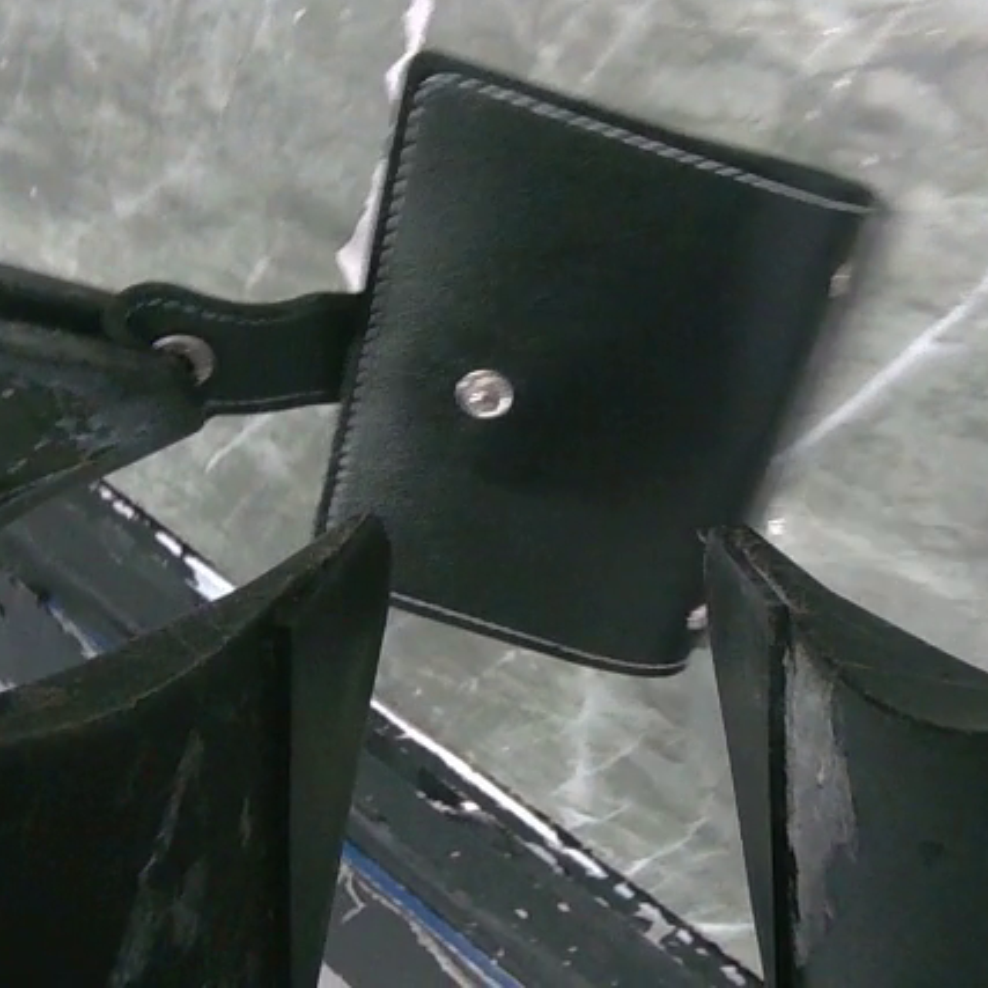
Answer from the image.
Does the narrow black strap seen at (257, 357) sit on the left-hand side of the gripper in this picture?
Answer:
yes
If you want to line up with the small metal snap stud seen at (484, 396), is it a left or a right move?
Answer:
left
Measure the sideways offset of the black card holder seen at (602, 283) from the jaws.
Answer:
right 6 mm
How far ahead, along the approach direction, is the small metal snap stud seen at (484, 396) from the gripper fingers?
Answer:
25 mm
